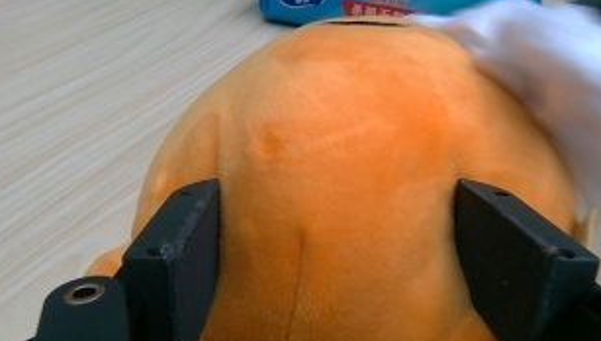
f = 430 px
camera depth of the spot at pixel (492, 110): 100 mm
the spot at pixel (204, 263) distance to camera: 82 mm
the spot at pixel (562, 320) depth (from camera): 69 mm
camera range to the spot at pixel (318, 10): 314 mm
